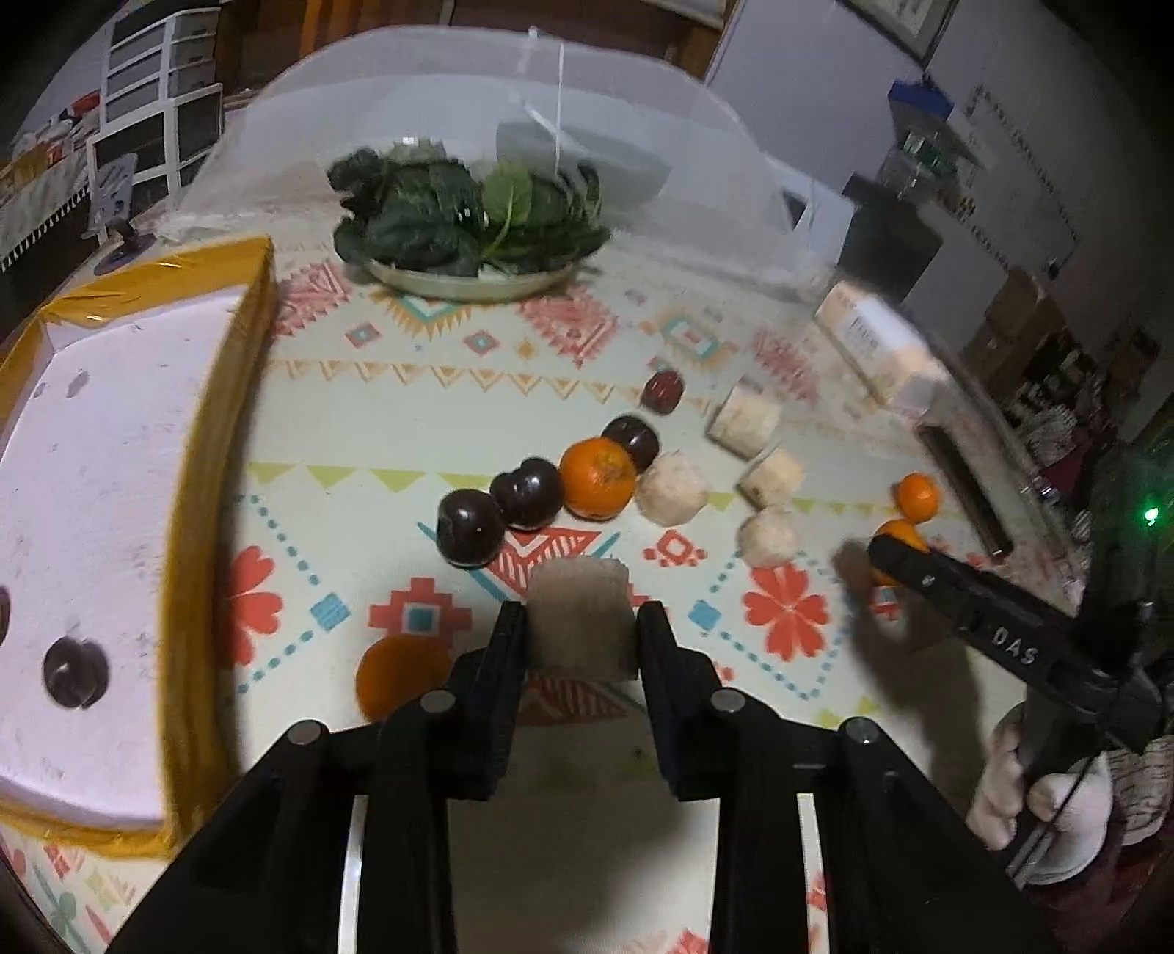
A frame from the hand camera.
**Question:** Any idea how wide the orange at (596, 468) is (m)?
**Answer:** 0.030 m

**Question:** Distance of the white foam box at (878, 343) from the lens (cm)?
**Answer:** 34.5 cm

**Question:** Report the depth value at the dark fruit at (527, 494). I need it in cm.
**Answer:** 16.8 cm

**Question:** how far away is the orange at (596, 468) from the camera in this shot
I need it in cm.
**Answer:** 17.6 cm

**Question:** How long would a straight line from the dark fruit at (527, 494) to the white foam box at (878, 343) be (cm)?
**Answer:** 38.0 cm

